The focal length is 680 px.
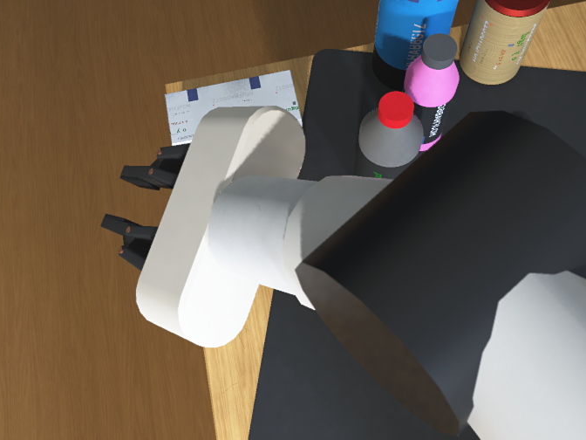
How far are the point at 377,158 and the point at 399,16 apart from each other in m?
0.146

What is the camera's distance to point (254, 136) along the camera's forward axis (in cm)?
38.5

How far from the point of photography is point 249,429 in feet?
2.072

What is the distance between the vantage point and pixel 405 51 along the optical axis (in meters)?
0.704

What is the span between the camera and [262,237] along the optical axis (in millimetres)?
332

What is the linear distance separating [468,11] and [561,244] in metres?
1.495

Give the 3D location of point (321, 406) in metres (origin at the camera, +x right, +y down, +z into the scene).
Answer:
(0.026, 0.174, 0.638)

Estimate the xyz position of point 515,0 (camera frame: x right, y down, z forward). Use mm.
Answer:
(212, -209, 660)

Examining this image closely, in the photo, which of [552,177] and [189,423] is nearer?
[552,177]

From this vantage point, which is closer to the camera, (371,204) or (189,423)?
(371,204)

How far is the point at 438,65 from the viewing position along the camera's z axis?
613mm

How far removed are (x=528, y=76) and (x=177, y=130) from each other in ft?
1.294

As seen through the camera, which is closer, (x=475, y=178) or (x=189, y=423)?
(x=475, y=178)

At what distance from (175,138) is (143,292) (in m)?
0.299

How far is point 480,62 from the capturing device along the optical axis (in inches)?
28.89

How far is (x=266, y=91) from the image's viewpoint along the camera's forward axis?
68.7 cm

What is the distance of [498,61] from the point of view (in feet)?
2.371
